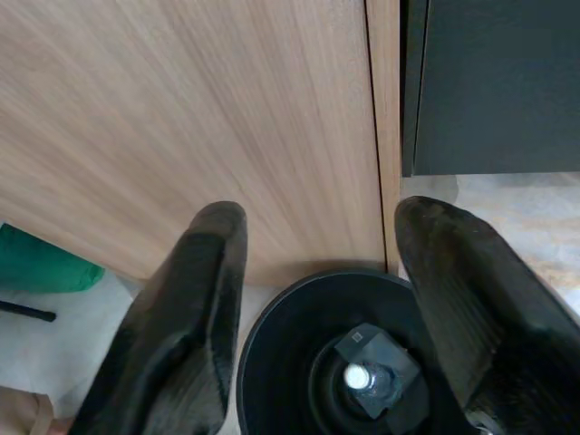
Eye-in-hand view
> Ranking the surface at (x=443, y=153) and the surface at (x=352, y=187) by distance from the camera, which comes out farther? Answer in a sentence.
Of the surface at (x=443, y=153) and the surface at (x=352, y=187), the camera is farther from the surface at (x=443, y=153).
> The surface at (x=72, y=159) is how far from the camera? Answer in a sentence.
Along the camera's viewing axis, the surface at (x=72, y=159) is 344 mm out.
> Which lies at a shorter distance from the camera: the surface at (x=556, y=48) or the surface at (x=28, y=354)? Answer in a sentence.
Of the surface at (x=28, y=354) and the surface at (x=556, y=48), the one nearer the lens is the surface at (x=556, y=48).
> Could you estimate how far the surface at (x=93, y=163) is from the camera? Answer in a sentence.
The picture puts the surface at (x=93, y=163) at a depth of 344 mm.
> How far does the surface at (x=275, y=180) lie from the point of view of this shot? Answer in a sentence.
The z-distance from the camera to the surface at (x=275, y=180) is 322 mm.
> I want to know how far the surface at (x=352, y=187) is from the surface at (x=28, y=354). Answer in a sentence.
The surface at (x=352, y=187) and the surface at (x=28, y=354) sit about 1033 mm from each other.
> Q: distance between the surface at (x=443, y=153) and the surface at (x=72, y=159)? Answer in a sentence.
The 3D distance between the surface at (x=443, y=153) and the surface at (x=72, y=159) comes to 465 mm.
